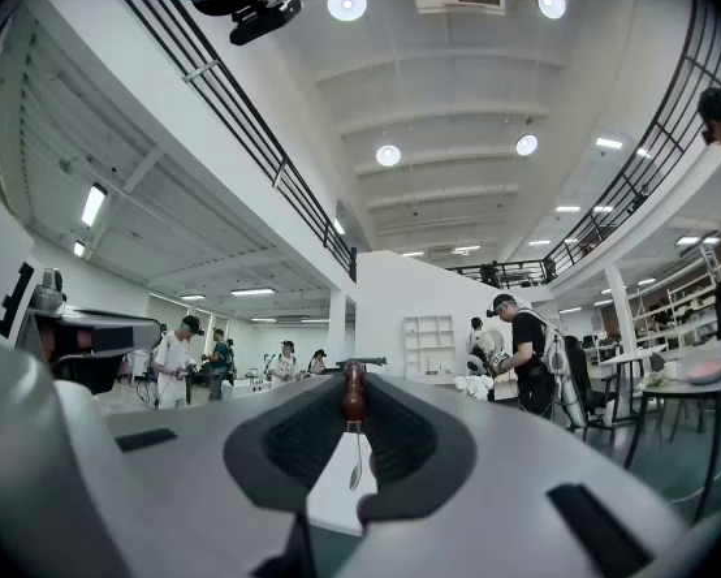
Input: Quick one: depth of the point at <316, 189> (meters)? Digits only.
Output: 3.855
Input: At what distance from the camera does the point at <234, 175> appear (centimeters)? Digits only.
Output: 149.8
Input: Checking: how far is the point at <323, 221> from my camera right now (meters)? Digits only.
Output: 3.874
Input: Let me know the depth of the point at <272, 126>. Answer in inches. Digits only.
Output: 90.5
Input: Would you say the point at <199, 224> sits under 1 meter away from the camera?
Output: No.
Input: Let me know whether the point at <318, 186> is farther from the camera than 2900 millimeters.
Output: Yes.
